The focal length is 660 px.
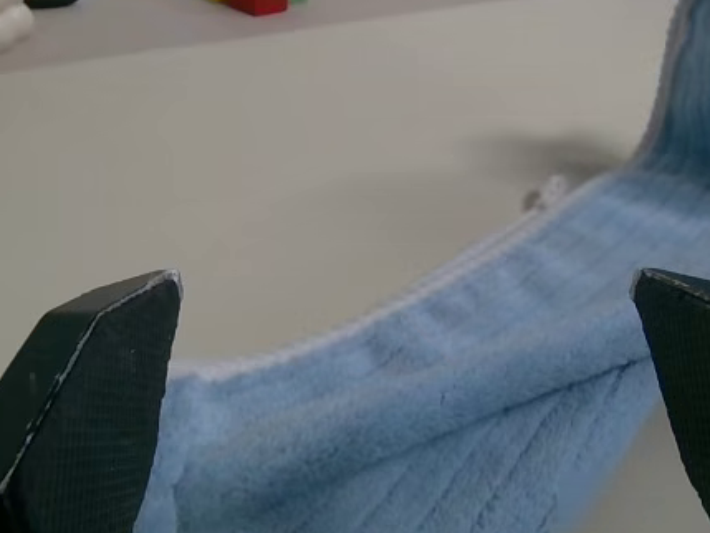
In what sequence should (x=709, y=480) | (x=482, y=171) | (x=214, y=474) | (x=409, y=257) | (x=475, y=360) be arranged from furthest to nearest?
(x=482, y=171) → (x=409, y=257) → (x=475, y=360) → (x=214, y=474) → (x=709, y=480)

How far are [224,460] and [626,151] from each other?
0.317 meters

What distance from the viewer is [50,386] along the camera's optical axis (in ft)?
0.213

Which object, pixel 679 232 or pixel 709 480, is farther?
pixel 679 232

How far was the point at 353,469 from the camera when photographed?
16.8 cm

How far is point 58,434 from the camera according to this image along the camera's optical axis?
0.211 ft

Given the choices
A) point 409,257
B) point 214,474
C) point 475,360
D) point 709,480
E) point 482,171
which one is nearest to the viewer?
point 709,480

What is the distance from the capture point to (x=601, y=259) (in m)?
0.266

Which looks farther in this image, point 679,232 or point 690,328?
point 679,232

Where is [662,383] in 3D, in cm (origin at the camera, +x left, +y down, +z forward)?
(-4.6, 1.8, 9.9)

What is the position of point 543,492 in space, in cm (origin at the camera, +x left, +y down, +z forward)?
(-4.9, 5.8, 17.0)

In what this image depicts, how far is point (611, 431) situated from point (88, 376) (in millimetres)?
164

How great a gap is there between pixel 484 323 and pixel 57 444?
0.587 feet

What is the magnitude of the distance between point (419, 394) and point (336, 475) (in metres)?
0.033

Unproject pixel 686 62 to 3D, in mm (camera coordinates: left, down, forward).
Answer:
(-169, -105, 324)

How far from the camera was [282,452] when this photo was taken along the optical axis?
0.164 meters

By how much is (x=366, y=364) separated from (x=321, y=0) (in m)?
0.517

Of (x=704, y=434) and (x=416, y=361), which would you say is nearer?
(x=704, y=434)

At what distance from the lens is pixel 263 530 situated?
155 mm

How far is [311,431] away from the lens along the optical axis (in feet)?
0.557

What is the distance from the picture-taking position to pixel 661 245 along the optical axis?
0.912ft

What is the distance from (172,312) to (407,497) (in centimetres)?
9.1

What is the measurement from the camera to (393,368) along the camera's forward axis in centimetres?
20.2
